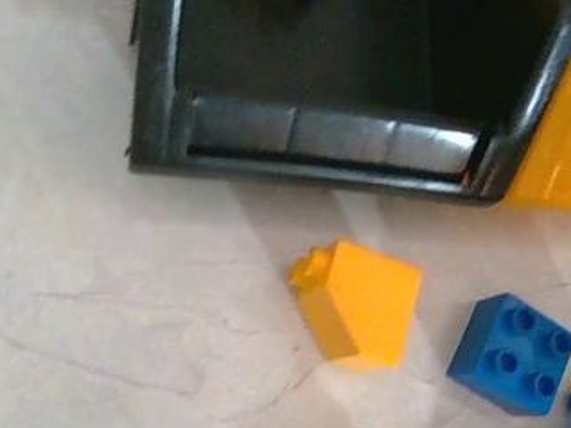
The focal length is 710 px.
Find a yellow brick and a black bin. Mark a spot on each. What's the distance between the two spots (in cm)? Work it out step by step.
Yellow brick: at (360, 301), depth ≈ 20.9 cm
Black bin: at (327, 139), depth ≈ 20.9 cm
Difference across the image ≈ 4.9 cm
Depth difference = 20.9 - 20.9 = 0.0 cm
Distance = √(difference across the image² + depth difference²) = √(4.9² + 0.0²) = 4.9 cm
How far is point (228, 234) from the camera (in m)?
0.233
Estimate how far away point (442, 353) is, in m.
0.249
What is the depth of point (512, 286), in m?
0.263
